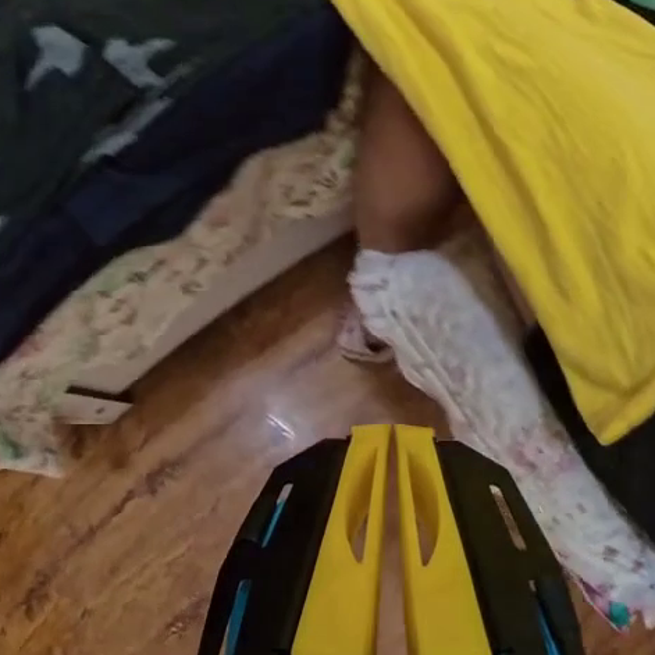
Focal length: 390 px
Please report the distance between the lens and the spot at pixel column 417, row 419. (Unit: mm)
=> 825
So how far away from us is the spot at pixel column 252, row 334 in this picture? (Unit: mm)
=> 904
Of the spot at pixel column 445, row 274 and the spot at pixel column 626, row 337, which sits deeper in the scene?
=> spot at pixel column 445, row 274
